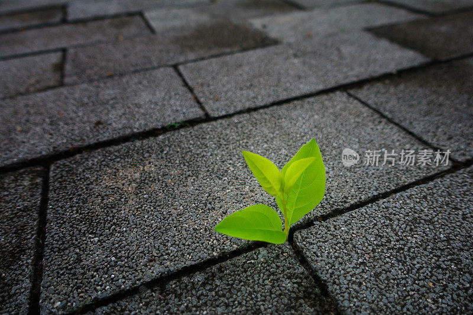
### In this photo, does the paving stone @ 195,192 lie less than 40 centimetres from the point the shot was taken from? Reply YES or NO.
YES

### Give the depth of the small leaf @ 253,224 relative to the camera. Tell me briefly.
Estimated at 15.1 centimetres.

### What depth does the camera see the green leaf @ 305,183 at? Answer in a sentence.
The depth is 16.1 centimetres.

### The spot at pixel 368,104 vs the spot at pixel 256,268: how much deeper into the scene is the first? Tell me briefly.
by 10.5 centimetres

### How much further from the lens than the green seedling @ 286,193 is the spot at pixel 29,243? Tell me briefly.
Approximately 2.6 centimetres.

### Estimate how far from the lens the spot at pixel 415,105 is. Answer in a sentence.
The spot at pixel 415,105 sits about 26.0 centimetres away.

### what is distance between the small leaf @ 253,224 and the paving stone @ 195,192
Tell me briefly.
Just about 5.6 centimetres.

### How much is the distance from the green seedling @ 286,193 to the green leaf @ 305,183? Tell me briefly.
Close to 1.7 centimetres.

